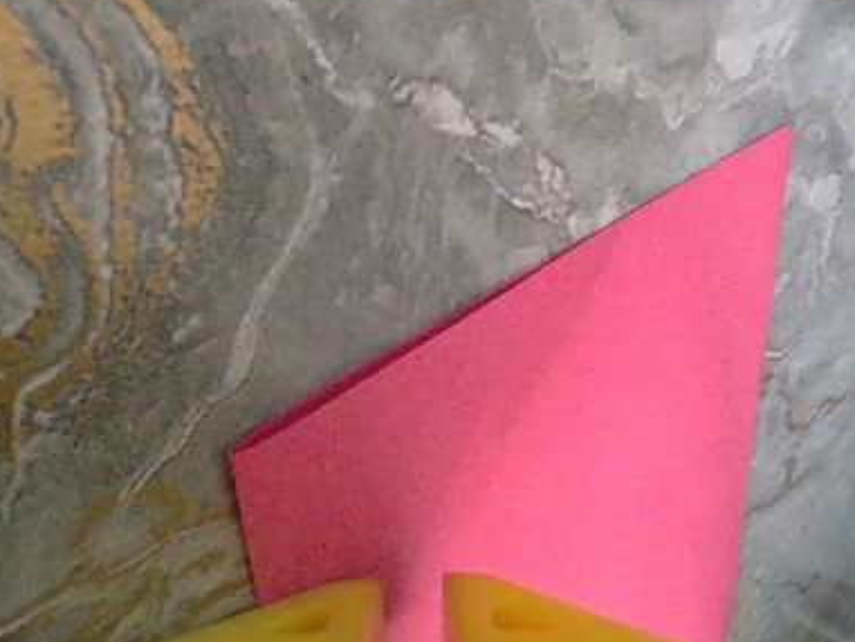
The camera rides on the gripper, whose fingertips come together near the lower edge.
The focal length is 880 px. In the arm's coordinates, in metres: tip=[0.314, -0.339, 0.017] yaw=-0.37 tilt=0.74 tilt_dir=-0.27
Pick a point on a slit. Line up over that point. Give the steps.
Slit: pixel (414, 618)
Going straight down, the gripper lands at: (391, 615)
Offset right in the image ≈ 0.004 m
Offset up in the image ≈ -0.002 m
Image right, in the arm's axes = (cos(yaw), sin(yaw)) = (cos(-0.37), sin(-0.37)) = (0.932, -0.362)
Image up, in the arm's axes = (-sin(yaw), cos(yaw)) = (0.362, 0.932)
Move = offset right × image right + offset up × image up = 0.004 × (0.932, -0.362) + (-0.002) × (0.362, 0.932) = (0.003, -0.003) m
Target = tip + move = (0.314, -0.339) + (0.003, -0.003) = (0.317, -0.342) m
Length of the move = √(0.003² + (-0.003)²) = 0.004 m
Lined up already (within 0.02 m)? 0.004 < 0.02, so yes
